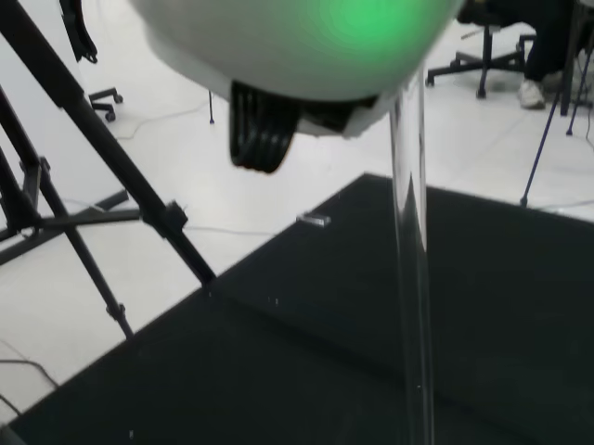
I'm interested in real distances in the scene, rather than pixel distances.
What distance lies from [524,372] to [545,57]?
2.74 m

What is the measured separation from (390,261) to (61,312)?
4.979 feet

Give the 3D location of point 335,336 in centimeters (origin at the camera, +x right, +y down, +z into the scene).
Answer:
(3.5, 11.1, 55.2)

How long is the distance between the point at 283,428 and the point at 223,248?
1636mm

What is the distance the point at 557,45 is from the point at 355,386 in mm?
2776

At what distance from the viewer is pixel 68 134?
2225mm

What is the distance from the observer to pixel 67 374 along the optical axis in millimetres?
1611

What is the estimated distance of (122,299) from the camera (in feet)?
6.10

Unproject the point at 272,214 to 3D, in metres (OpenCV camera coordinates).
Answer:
(-0.110, -0.035, 2.272)

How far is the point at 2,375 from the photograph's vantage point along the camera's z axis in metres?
1.63

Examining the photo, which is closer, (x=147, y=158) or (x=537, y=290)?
(x=537, y=290)

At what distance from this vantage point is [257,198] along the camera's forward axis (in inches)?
94.64

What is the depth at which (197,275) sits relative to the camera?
673 millimetres

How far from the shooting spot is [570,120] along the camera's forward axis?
274.3 centimetres

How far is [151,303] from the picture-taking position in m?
1.83

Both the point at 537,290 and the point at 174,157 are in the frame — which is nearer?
the point at 537,290

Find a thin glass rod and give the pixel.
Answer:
(411,278)

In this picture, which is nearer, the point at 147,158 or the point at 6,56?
the point at 6,56
